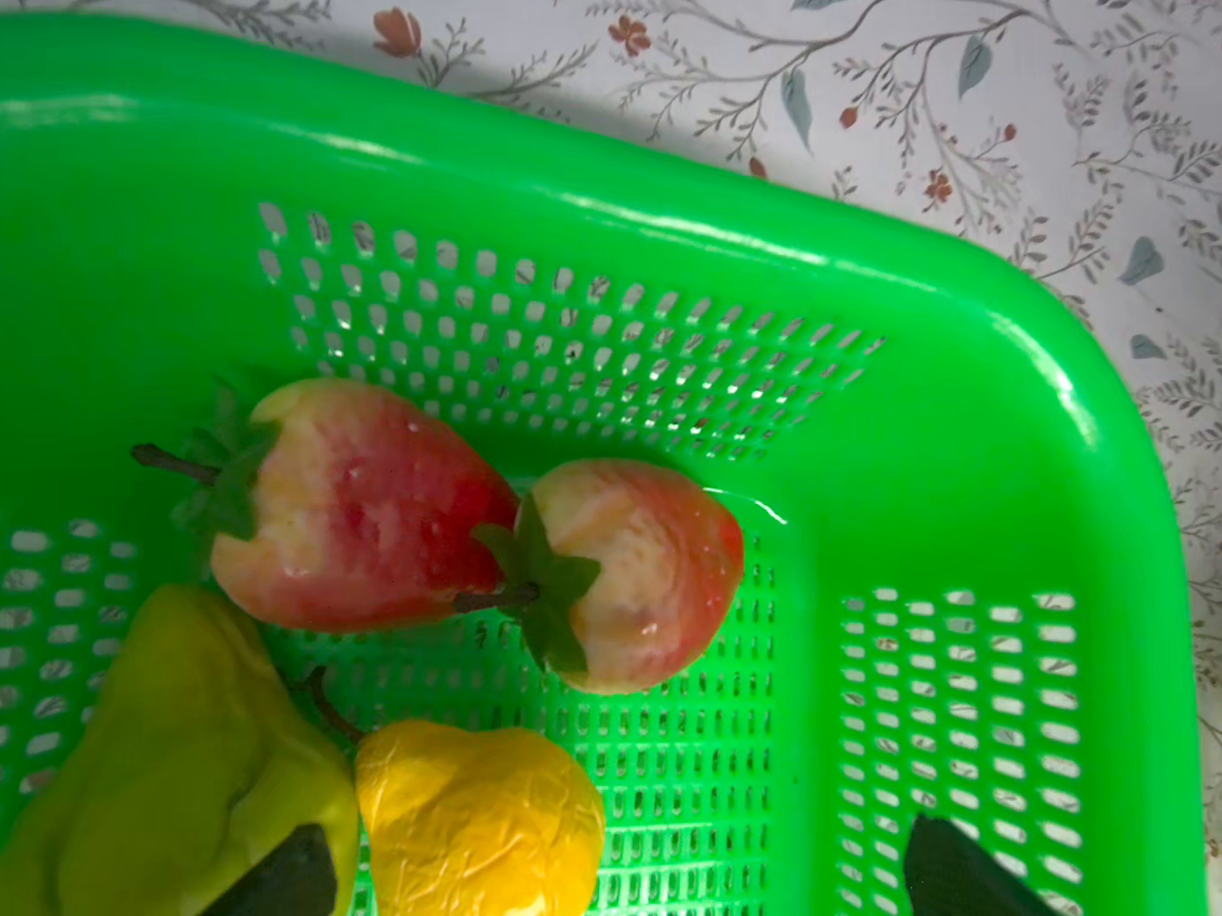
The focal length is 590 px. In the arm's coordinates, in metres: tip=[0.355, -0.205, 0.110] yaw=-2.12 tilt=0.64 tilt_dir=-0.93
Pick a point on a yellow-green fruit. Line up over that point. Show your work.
Yellow-green fruit: at (144, 792)
Spot straight below the gripper: (559, 771)
Gap right in the picture ≈ -0.079 m
Gap up in the picture ≈ 0.005 m (measured parallel to the ground, though from here the point appears below the landing spot)
Picture right, in the arm's axes = (cos(yaw), sin(yaw)) = (cos(-2.12), sin(-2.12)) = (-0.522, -0.853)
Picture up, in the arm's axes = (-sin(yaw), cos(yaw)) = (0.853, -0.522)
Move = gap right × picture right + gap up × picture up = -0.079 × (-0.522, -0.853) + 0.005 × (0.853, -0.522) = (0.046, 0.065) m
Goal = tip + move = (0.355, -0.205) + (0.046, 0.065) = (0.401, -0.140) m
Distance to move = √(0.046² + 0.065²) = 0.080 m
Lined up before moving (within 0.02 m)? 0.080 ≥ 0.02, so no
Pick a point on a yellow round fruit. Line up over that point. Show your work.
Yellow round fruit: at (481, 858)
Spot straight below the gripper: (559, 771)
Gap right in the picture ≈ -0.018 m
Gap up in the picture ≈ -0.013 m
Picture right, in the arm's axes = (cos(yaw), sin(yaw)) = (cos(-2.12), sin(-2.12)) = (-0.522, -0.853)
Picture up, in the arm's axes = (-sin(yaw), cos(yaw)) = (0.853, -0.522)
Move = gap right × picture right + gap up × picture up = -0.018 × (-0.522, -0.853) + (-0.013) × (0.853, -0.522) = (-0.002, 0.022) m
Goal = tip + move = (0.355, -0.205) + (-0.002, 0.022) = (0.353, -0.183) m
Distance to move = √((-0.002)² + 0.022²) = 0.022 m
Lined up before moving (within 0.02 m)? 0.022 ≥ 0.02, so no
